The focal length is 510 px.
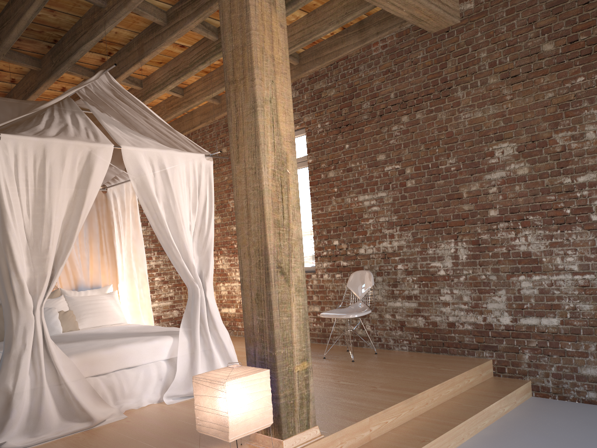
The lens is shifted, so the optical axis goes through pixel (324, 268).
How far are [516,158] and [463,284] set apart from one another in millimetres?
1260

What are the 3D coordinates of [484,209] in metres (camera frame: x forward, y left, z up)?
(4.79, -1.49, 0.55)

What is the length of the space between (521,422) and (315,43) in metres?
4.59

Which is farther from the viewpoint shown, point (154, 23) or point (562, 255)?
point (154, 23)

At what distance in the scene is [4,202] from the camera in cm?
342

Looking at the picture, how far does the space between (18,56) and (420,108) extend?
4198mm

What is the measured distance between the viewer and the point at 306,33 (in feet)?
17.3

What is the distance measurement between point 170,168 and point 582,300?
363 cm

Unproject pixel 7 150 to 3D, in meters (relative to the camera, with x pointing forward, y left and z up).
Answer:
(3.47, 2.14, 0.79)

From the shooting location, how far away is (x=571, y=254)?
14.1 feet

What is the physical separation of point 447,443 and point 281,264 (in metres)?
1.72

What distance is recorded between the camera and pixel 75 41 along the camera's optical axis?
4951 millimetres

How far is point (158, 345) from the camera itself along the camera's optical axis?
4.41 metres

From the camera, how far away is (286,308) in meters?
3.01

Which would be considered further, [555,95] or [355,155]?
[355,155]

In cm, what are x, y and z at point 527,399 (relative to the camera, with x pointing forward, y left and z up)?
(455, -181, -116)

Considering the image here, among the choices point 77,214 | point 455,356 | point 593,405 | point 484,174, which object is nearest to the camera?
point 77,214

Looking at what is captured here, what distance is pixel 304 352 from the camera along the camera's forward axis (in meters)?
3.11

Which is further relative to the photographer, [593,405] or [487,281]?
[487,281]

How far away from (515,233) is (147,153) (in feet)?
10.7

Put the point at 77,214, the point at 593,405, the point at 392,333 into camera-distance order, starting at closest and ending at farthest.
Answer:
the point at 77,214 → the point at 593,405 → the point at 392,333

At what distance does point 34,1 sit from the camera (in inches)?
159

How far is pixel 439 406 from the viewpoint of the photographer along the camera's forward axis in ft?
13.4
